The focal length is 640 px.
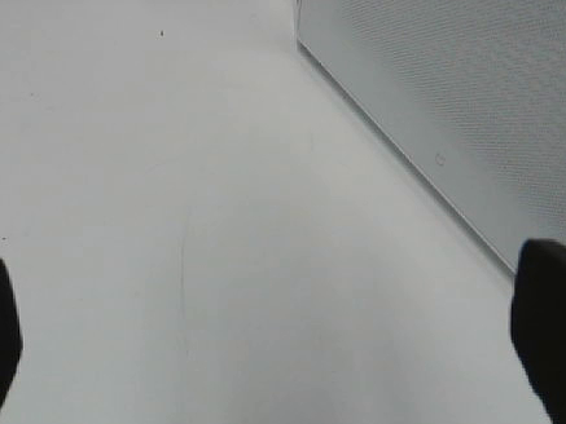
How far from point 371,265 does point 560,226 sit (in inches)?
4.67

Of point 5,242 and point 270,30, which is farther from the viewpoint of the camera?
point 270,30

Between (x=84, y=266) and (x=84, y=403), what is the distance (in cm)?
8.8

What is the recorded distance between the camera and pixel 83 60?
518 millimetres

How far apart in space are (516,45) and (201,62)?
0.902 ft

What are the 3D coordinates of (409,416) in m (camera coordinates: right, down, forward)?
(0.071, 0.115, 0.369)

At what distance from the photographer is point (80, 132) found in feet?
1.553

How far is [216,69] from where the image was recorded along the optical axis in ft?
1.715

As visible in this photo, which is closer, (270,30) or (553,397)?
(553,397)

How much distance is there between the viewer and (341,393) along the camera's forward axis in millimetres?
374

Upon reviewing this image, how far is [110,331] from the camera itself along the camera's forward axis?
385 millimetres

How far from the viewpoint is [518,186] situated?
37.1 centimetres

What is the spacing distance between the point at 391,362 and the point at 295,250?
0.307 feet

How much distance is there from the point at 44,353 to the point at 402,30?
294 mm

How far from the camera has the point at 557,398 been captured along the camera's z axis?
11.2 centimetres

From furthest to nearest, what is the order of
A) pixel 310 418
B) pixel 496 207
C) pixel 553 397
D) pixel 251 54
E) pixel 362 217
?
1. pixel 251 54
2. pixel 362 217
3. pixel 496 207
4. pixel 310 418
5. pixel 553 397

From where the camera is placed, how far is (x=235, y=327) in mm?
392

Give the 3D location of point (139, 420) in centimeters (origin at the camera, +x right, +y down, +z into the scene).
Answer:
(-7.9, 11.4, 35.7)

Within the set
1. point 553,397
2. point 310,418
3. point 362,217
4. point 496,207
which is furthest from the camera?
point 362,217

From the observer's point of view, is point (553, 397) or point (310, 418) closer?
point (553, 397)

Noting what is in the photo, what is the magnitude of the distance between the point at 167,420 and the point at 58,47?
0.327 m

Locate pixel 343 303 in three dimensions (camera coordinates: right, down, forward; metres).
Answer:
(0.038, 0.057, 0.407)

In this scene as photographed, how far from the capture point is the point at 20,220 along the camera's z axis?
1.395 feet
